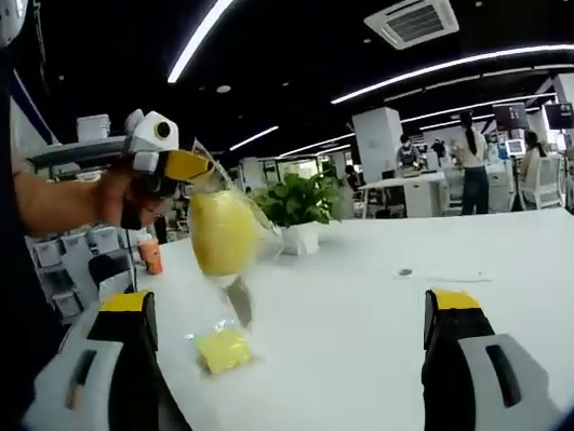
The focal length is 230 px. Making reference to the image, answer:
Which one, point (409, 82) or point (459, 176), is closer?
point (459, 176)

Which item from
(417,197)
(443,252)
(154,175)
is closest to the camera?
(154,175)

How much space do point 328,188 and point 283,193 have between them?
6.81 inches

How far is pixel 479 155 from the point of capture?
1.767 m

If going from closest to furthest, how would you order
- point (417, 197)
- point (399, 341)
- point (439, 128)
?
point (399, 341) → point (417, 197) → point (439, 128)

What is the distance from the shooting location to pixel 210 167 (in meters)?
0.196

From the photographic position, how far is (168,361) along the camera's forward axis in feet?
1.122

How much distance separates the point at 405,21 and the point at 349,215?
354.7cm

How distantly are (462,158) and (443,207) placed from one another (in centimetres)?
87.4

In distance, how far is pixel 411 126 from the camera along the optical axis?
5.338 metres

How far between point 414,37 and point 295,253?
2.522 meters

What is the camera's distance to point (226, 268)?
173 millimetres

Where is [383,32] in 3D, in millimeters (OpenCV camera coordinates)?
(996, -1847, 1616)

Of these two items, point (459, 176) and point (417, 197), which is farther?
point (417, 197)

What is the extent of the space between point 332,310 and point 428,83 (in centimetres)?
511.3

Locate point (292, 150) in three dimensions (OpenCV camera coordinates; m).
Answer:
(0.134, -1.621, 5.544)

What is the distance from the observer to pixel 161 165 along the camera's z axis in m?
0.203

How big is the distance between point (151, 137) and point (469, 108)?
661.8 centimetres

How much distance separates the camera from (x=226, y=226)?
0.558 ft

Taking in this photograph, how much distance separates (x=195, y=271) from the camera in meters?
0.896

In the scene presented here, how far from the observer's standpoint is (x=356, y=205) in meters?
4.396

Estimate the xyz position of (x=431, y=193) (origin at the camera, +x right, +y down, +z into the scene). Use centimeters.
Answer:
(196.4, -25.3, 263.6)

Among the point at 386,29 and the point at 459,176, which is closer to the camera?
the point at 386,29
